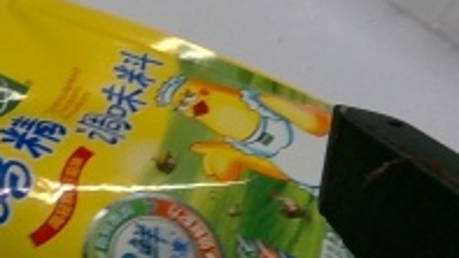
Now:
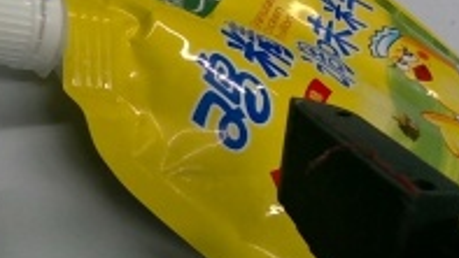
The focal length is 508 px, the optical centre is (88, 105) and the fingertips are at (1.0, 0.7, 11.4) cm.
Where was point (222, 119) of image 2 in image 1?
out of view
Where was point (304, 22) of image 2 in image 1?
[99, 93]
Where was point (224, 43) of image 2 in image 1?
out of view
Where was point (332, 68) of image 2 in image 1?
[106, 131]
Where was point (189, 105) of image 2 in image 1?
out of view
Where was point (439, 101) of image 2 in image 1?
[212, 129]
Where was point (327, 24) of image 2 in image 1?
[119, 89]
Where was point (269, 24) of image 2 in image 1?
[65, 105]
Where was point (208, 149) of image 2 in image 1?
out of view
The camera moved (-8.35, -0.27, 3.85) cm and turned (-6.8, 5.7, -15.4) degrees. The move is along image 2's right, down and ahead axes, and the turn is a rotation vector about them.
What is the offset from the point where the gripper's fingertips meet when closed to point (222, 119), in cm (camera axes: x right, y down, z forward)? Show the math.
Same point in image 1: out of view, so can't triangulate
Estimated depth ≈ 12.2 cm
Right of the camera = (x - centre x) × depth / focal length = (222 - 88) × 12.2 / 508 = 3.2 cm
Down from the camera = (y - centre y) × depth / focal length = (119 - 105) × 12.2 / 508 = 0.3 cm
From the fingertips = (right, down, depth) - fingertips = (3.2, 0.3, 12.2) - (1.0, 0.7, 11.4) = (2.2, -0.4, 0.8) cm
Between the fingers? maybe
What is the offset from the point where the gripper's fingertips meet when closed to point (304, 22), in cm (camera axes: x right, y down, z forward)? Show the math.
Same point in image 1: (99, 93)
Lens distortion: small
Corrected for the turn = (99, 93) rotated by (6.8, -5.7, 15.4) degrees = (60, 29)
Parallax in x = 60 - 304 = -244 px
Pixels from centre = 60 - 88 = -28 px
Depth = (focal length × move right - pixels from centre × move ahead) / parallax = (508 × (-8.35) - (-28) × 3.85) / (-244) = (-4241.8 - (-107.8)) / (-244) = -4134 / (-244) = 16.9 cm
Right of the camera = (x - centre x) × depth / focal length = (304 - 88) × 16.9 / 508 = 7.2 cm
Down from the camera = (y - centre y) × depth / focal length = (22 - 105) × 16.9 / 508 = -2.8 cm
From the fingertips = (right, down, depth) - fingertips = (7.2, -2.8, 16.9) - (1.0, 0.7, 11.4) = (6.2, -3.5, 5.5) cm
Between the fingers? no
